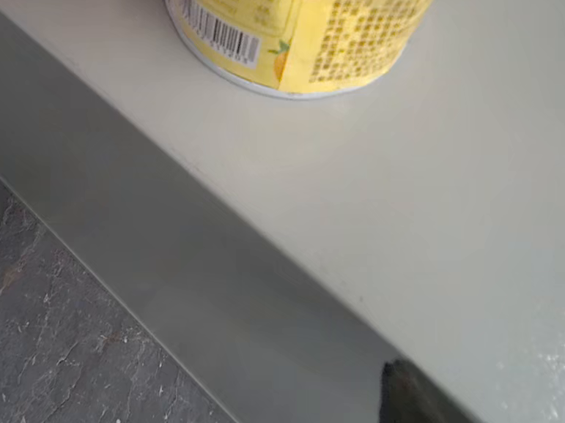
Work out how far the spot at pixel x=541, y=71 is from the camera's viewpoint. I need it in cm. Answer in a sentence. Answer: The distance between the lens and the spot at pixel x=541, y=71 is 15.6 cm.
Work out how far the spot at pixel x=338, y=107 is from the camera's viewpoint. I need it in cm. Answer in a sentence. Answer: The distance between the lens and the spot at pixel x=338, y=107 is 13.7 cm.
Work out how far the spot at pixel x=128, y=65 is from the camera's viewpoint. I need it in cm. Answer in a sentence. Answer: The distance between the lens and the spot at pixel x=128, y=65 is 12.7 cm.
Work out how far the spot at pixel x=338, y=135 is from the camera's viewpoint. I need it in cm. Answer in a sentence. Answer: The distance between the lens and the spot at pixel x=338, y=135 is 13.4 cm.
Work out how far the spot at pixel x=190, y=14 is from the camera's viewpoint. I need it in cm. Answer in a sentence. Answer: The distance between the lens and the spot at pixel x=190, y=14 is 12.1 cm.
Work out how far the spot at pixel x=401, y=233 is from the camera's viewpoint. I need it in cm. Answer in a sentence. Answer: The distance between the lens and the spot at pixel x=401, y=233 is 12.8 cm.
